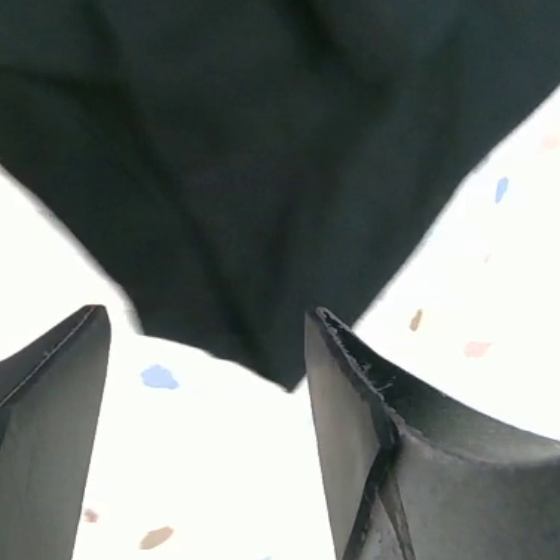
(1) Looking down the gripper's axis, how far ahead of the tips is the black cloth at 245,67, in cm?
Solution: 8.3
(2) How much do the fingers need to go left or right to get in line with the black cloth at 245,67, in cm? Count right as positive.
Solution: 1.2
